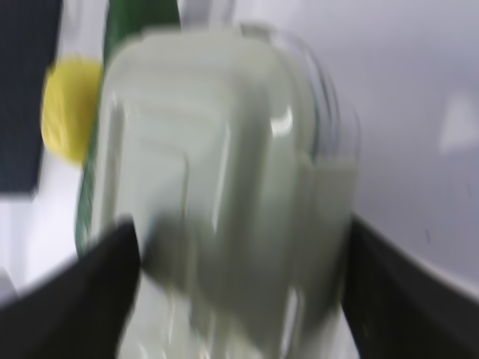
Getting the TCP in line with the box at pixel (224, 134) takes zero centimetres left and four centimetres up.
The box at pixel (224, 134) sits nine centimetres from the camera.
